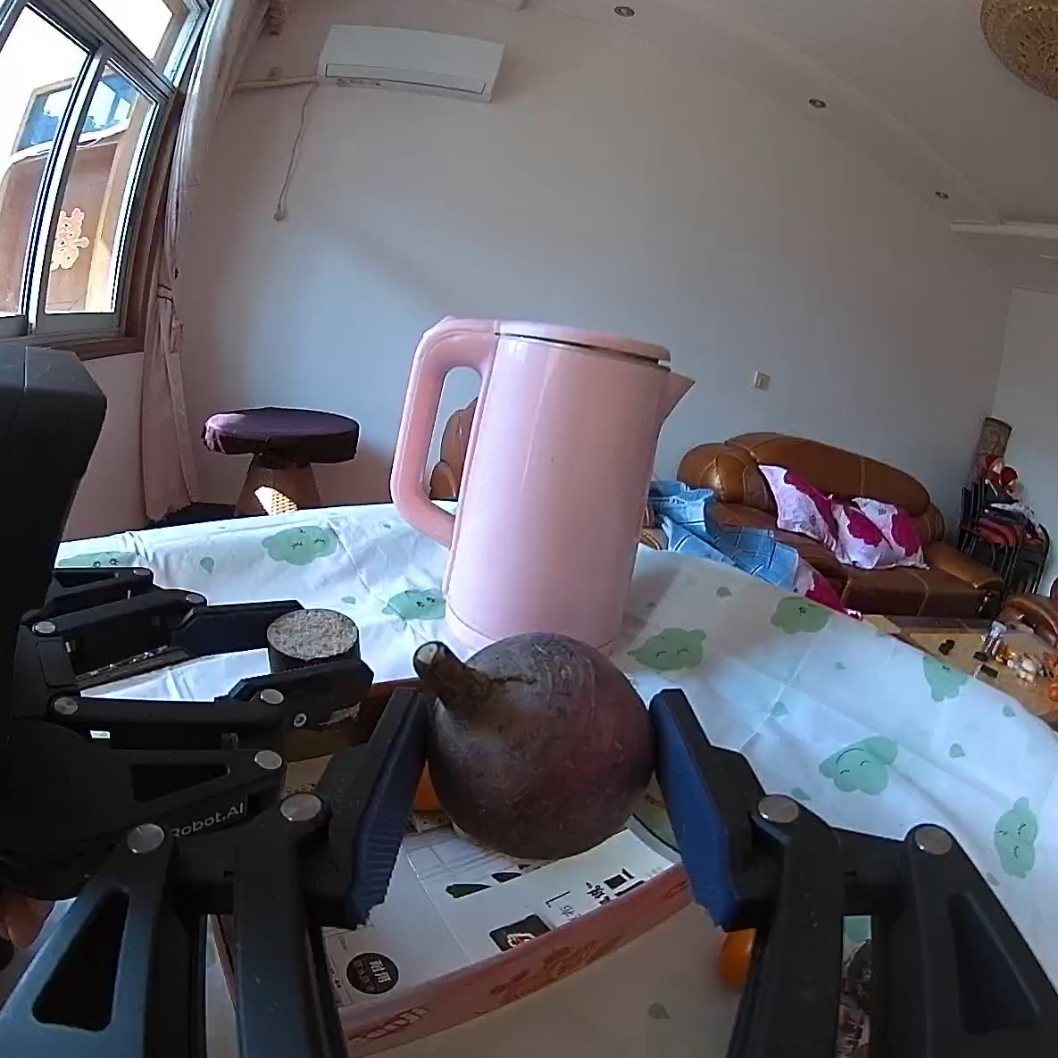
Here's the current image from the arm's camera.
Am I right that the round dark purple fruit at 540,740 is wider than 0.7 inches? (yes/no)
yes

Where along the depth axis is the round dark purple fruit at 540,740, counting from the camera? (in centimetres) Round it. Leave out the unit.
9

